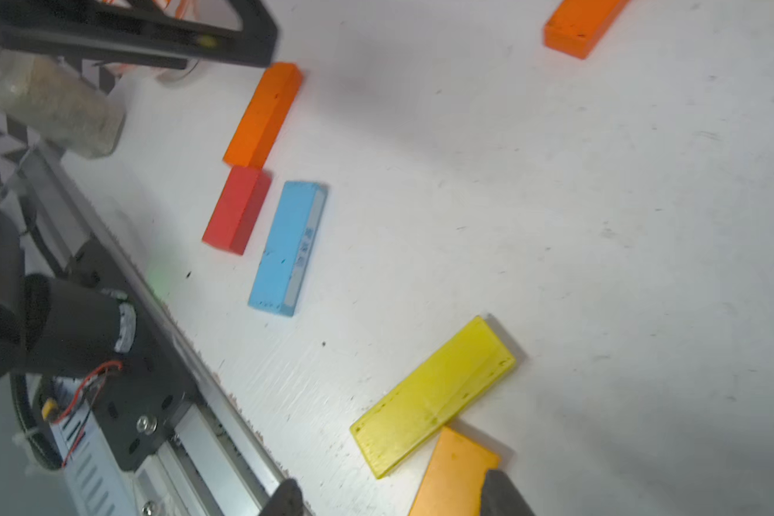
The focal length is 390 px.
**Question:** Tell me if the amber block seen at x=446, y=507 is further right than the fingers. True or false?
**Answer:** True

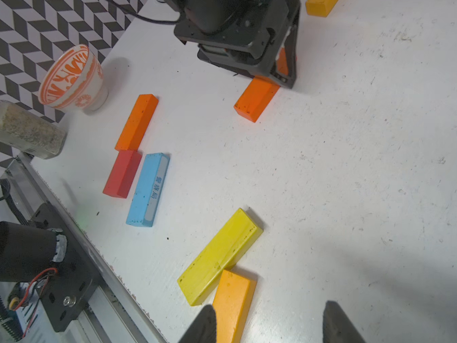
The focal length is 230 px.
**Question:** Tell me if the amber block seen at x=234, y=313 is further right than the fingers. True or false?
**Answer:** False

